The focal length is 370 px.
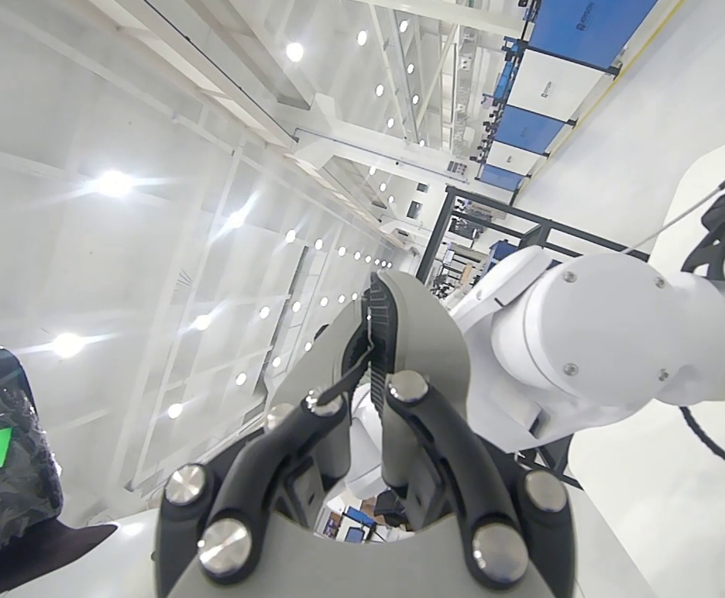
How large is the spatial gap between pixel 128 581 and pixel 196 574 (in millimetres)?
356

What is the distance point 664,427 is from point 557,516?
22.15 inches

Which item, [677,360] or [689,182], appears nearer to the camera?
[677,360]

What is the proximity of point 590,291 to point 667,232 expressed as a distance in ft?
2.131

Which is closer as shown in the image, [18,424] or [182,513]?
[182,513]

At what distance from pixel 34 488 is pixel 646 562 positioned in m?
0.688

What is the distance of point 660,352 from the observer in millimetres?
177

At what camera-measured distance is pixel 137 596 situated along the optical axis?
284 mm

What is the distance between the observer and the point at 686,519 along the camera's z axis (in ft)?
1.243

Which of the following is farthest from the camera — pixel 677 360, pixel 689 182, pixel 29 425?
pixel 689 182

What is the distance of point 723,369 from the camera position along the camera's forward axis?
192mm

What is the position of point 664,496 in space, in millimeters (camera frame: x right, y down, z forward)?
(364, 237, 423)

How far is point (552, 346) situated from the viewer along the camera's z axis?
7.19 inches

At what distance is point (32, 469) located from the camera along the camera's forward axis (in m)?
0.366

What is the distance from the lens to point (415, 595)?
0.177 feet

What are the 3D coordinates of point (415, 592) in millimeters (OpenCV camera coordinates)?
(9, 45, 54)

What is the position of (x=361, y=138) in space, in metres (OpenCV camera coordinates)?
(0.049, -2.066, 4.742)

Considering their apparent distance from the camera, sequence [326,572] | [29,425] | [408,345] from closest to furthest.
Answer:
[326,572] → [408,345] → [29,425]

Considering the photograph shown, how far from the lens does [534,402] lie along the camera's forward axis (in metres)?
0.250

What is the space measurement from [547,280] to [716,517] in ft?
1.237

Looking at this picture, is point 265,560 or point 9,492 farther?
point 9,492

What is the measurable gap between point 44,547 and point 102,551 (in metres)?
0.073

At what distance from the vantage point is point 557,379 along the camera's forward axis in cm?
18.5
